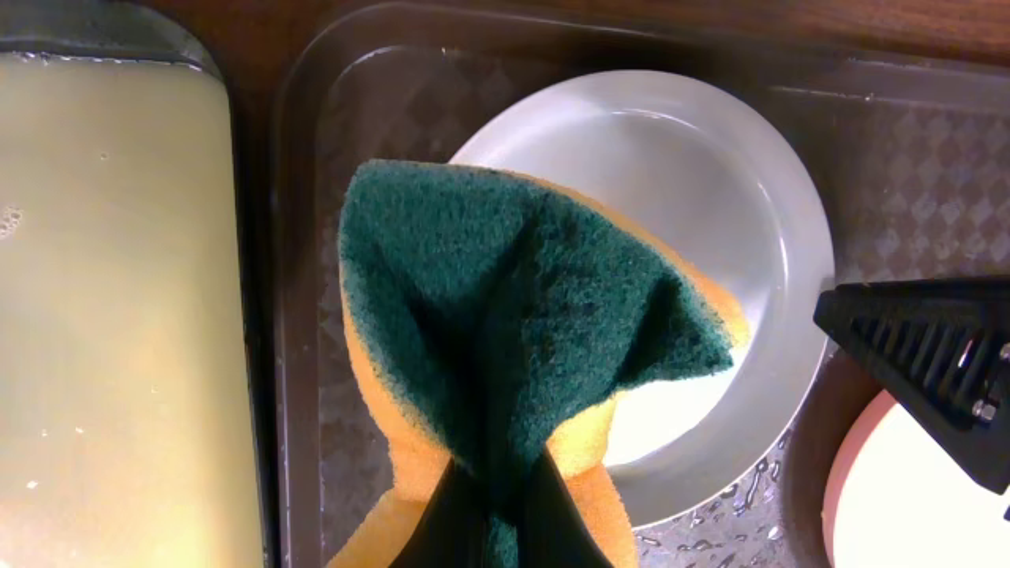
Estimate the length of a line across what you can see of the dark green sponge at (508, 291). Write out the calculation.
Actual size ≈ 4.5 cm
Endpoints: (386, 378), (608, 221)
Size in the image = √((608 - 386)² + (378 - 221)²) = 272 px
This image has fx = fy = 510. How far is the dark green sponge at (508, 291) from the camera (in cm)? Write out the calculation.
Distance = focal length × actual size / size in the image = 510 × 4.5 / 272 = 8.4 cm
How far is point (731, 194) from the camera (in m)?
0.22
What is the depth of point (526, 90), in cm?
20.0
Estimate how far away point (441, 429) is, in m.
0.08
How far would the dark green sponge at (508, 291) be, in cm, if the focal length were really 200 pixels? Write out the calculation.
Distance = focal length × actual size / size in the image = 200 × 4.5 / 272 = 3.3 cm
